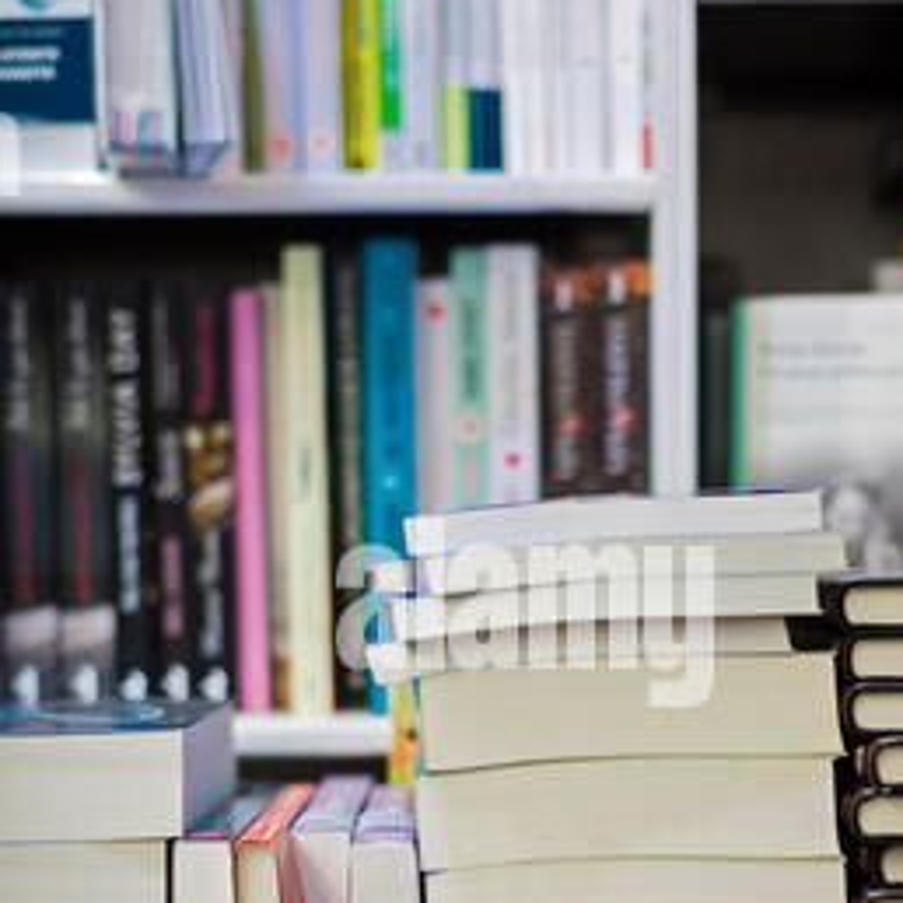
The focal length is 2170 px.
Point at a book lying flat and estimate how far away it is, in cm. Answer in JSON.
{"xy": [631, 712], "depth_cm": 91.8}
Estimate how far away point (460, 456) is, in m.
1.169
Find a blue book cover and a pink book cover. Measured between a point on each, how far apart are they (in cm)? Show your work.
Blue book cover: at (390, 393), depth ≈ 116.1 cm
Pink book cover: at (250, 502), depth ≈ 117.1 cm
Gap in the image plane ≈ 9.5 cm
Depth gap = 117.1 − 116.1 = 1.0 cm
Total distance = √(gap in the image plane² + depth gap²) = √(9.5² + 1.0²) = 9.6 cm
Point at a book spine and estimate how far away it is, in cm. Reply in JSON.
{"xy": [306, 484], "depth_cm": 116.9}
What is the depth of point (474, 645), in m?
0.920
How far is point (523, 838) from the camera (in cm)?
91.7
